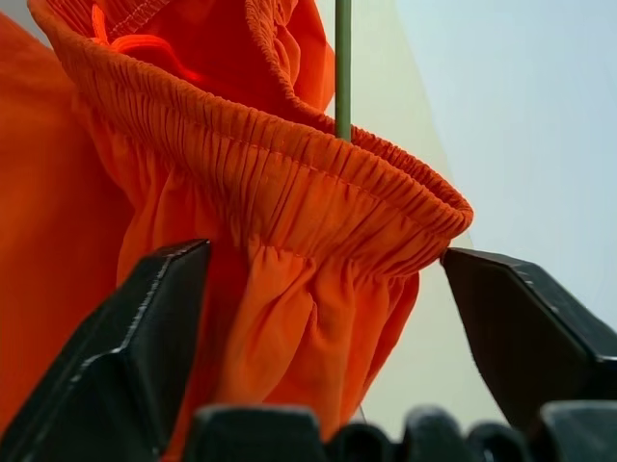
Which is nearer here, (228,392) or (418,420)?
(418,420)

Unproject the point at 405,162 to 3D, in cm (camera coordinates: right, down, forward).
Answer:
(3.2, -2.1, 12.0)

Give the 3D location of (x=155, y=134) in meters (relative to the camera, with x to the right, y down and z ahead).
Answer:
(-0.039, -0.025, 0.100)

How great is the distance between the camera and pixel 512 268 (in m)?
0.076

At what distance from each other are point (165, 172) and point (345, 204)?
0.178 feet

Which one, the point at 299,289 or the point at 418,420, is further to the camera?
the point at 299,289

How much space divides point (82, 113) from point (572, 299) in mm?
139

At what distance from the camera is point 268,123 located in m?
0.083

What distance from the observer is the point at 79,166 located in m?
0.172

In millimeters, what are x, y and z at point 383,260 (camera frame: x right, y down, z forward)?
(21, 8, 101)

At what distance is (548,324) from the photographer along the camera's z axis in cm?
6.5

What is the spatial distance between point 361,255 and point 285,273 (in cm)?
2.1

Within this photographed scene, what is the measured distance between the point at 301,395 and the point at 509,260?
0.196 feet

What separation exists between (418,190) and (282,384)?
0.059 m

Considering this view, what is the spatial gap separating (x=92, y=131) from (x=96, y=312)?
80 millimetres

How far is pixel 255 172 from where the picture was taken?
3.46 inches

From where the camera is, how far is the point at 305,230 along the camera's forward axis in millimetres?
92

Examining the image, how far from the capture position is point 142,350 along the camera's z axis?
61 mm

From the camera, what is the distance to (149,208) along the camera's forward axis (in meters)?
0.114

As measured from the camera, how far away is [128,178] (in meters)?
0.117
